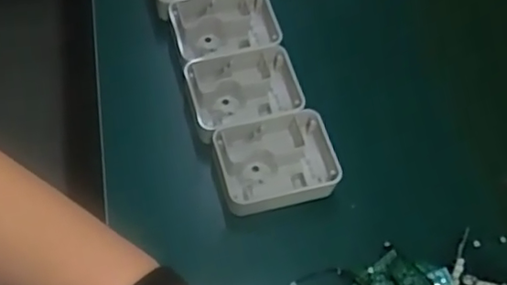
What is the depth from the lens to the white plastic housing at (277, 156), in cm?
66.0
